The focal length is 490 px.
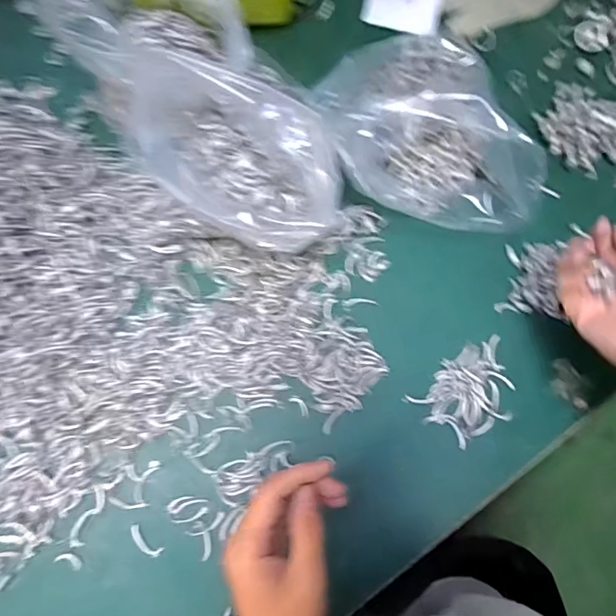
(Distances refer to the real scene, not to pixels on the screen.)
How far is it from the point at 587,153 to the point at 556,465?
2.520 ft

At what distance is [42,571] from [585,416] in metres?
0.450

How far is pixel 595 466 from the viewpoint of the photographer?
96.5cm

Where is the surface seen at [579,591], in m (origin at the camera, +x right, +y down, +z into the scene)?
(0.596, 0.624, 0.929)

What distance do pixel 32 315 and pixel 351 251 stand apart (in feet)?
0.917

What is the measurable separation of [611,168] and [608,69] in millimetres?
118

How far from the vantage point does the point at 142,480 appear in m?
0.401

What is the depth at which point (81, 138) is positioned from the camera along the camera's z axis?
52.0 cm

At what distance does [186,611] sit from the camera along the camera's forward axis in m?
0.359

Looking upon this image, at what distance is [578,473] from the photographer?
969mm

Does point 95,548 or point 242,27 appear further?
point 242,27

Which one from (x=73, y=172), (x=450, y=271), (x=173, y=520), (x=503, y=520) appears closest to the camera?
(x=173, y=520)

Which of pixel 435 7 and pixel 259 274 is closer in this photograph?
pixel 259 274

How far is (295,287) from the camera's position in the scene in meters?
0.442

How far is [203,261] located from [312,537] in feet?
0.892

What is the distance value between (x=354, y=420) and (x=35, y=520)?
0.262 metres

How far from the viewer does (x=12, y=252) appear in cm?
46.2

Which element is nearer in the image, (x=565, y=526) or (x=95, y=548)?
(x=95, y=548)

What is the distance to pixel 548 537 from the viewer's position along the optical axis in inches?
37.58

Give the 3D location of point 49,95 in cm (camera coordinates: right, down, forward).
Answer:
(-24.7, -20.2, 55.3)

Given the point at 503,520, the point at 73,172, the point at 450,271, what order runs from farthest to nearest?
1. the point at 503,520
2. the point at 73,172
3. the point at 450,271

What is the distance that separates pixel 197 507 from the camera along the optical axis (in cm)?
38.7

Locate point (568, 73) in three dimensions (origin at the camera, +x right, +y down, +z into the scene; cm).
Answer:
(27.0, -23.5, 49.9)
